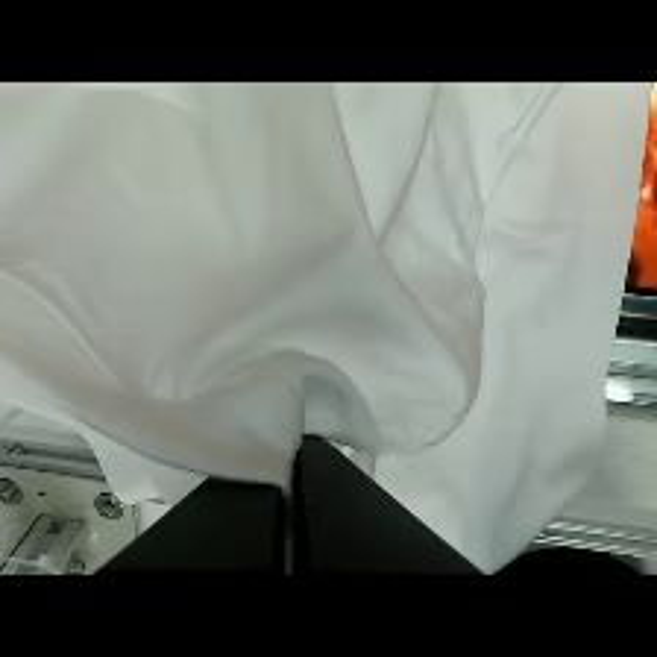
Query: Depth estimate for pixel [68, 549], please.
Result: 0.433 m
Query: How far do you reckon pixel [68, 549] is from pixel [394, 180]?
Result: 0.313 m
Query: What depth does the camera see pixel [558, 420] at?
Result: 0.370 m
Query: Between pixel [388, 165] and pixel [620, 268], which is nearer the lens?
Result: pixel [388, 165]
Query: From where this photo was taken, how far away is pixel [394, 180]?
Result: 0.266 m
